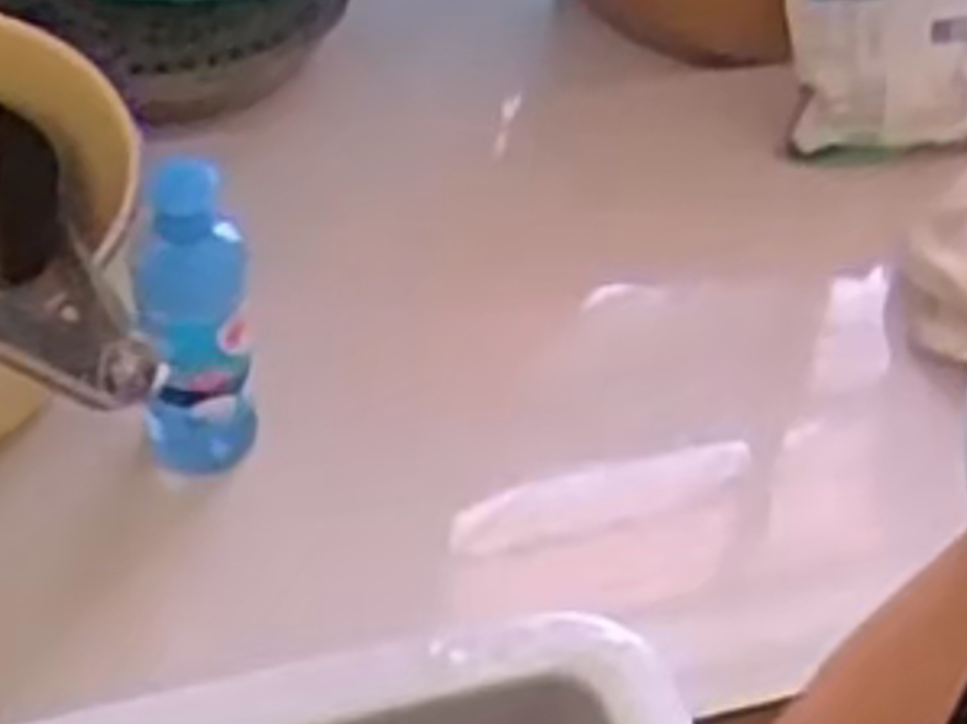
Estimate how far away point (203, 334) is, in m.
0.79
